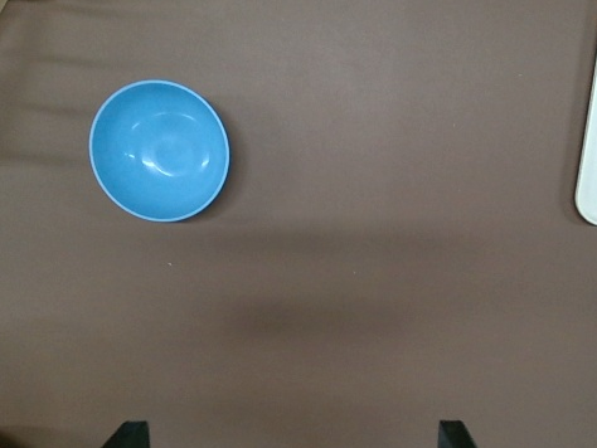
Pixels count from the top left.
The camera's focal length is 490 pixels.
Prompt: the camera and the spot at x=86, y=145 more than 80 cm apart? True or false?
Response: false

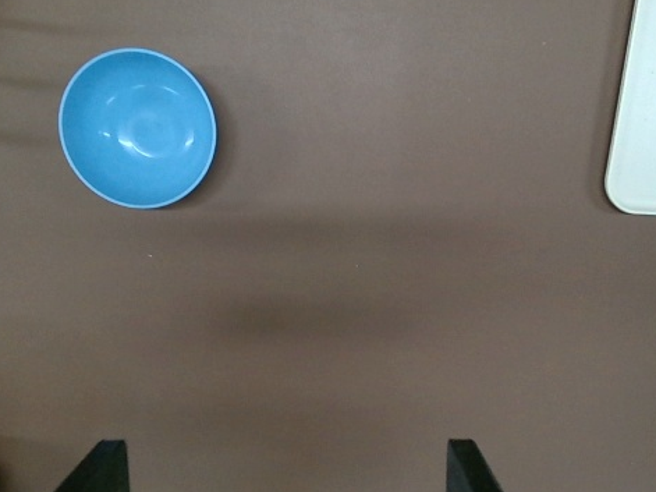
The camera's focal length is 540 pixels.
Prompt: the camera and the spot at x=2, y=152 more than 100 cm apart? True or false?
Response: false

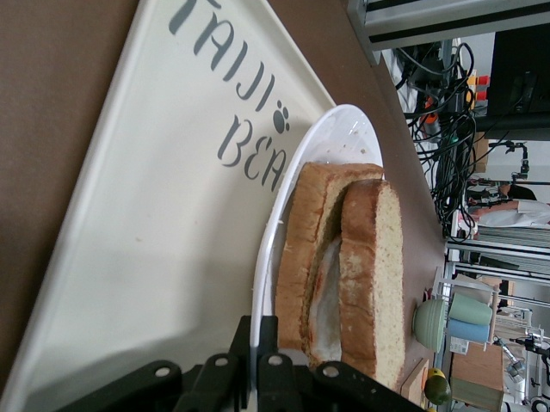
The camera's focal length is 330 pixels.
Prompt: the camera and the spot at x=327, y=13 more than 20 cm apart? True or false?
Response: true

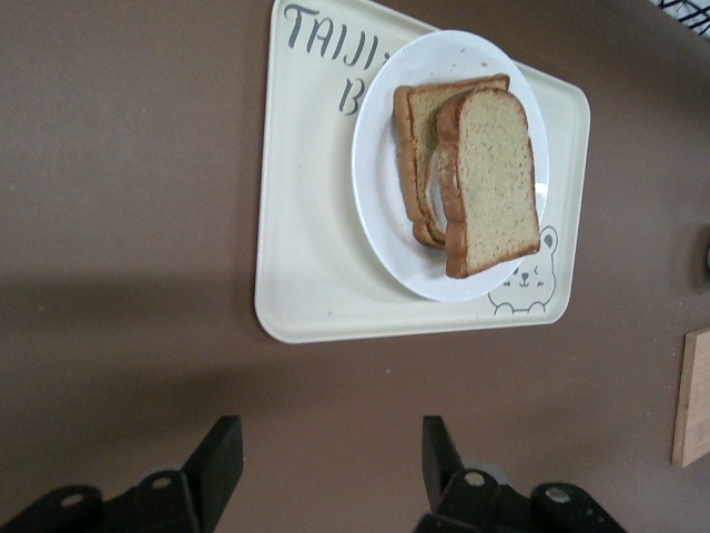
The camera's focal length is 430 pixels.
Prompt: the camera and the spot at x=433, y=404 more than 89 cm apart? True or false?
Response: false

